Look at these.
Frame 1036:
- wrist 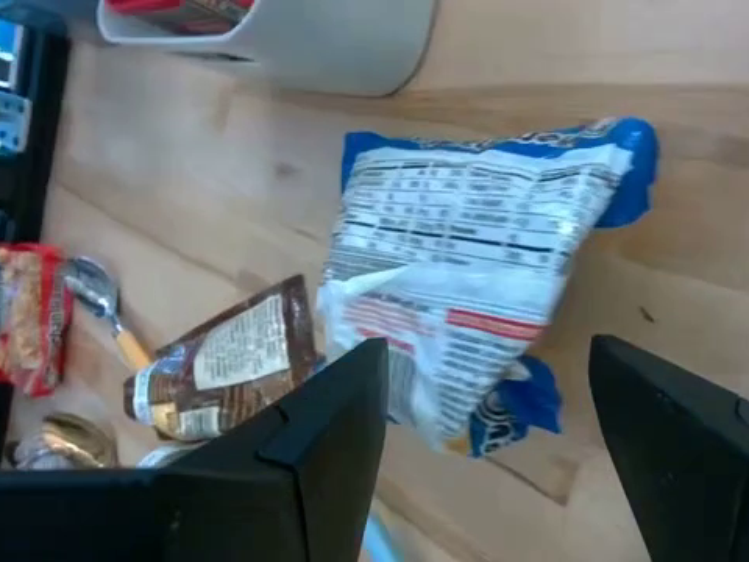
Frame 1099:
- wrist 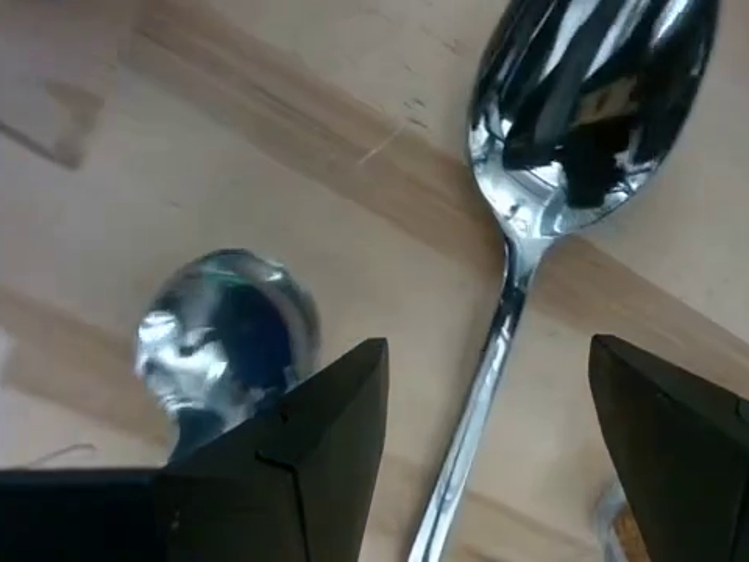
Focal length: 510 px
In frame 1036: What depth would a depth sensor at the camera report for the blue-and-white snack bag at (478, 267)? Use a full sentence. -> The blue-and-white snack bag at (478, 267) appears at a camera distance of 13.2 cm.
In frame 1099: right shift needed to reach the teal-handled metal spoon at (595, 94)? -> Yes
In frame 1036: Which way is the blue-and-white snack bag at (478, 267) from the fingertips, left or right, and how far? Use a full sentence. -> The left-right offset of the blue-and-white snack bag at (478, 267) with respect to the end effector is 0.4 cm to the left.
